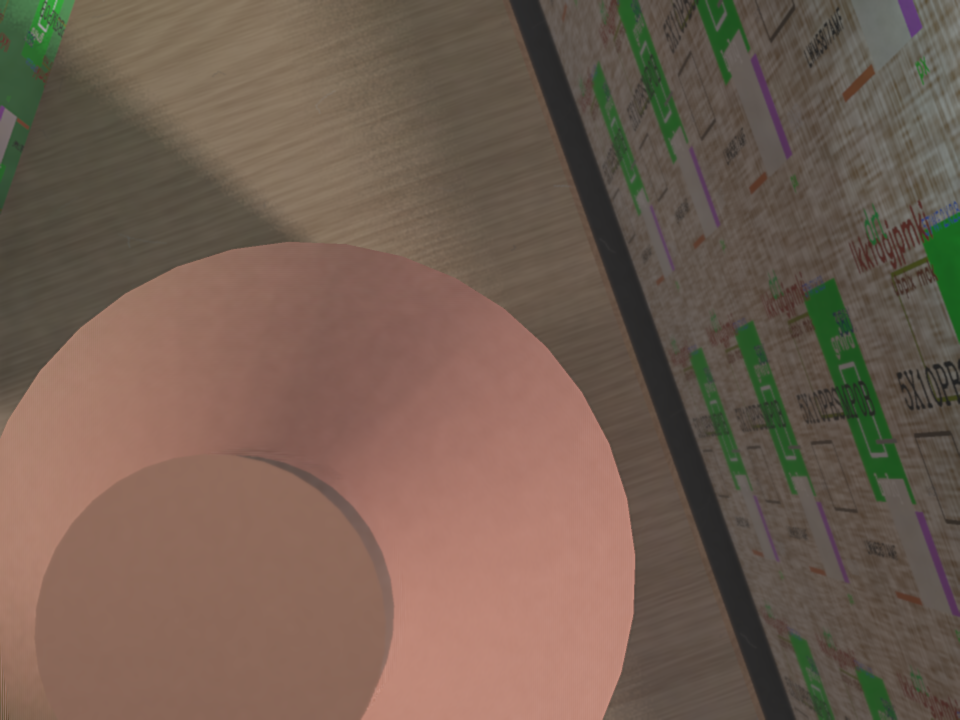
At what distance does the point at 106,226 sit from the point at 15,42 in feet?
0.187

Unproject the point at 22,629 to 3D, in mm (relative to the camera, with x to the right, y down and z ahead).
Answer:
(-53, 31, 197)

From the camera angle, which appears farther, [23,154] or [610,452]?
[23,154]

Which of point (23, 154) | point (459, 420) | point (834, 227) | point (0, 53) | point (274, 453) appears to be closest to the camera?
point (274, 453)

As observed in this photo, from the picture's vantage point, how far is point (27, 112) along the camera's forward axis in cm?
45.3

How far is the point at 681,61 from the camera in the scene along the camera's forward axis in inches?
30.25

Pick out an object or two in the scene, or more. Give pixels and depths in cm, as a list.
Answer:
- bottle [327, 544]: 14.4 cm

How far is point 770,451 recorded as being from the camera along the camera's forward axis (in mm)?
887

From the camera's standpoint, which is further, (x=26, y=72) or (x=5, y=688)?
(x=26, y=72)

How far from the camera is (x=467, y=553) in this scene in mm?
182

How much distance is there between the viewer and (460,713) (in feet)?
0.610

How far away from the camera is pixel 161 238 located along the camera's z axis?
0.459 m

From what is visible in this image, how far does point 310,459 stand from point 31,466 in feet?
0.168

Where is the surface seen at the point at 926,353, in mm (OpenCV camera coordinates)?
(145, -2, 546)

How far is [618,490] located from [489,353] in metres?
0.027

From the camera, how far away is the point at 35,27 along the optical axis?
1.436 feet

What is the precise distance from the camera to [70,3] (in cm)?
45.9

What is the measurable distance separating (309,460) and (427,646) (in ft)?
0.077
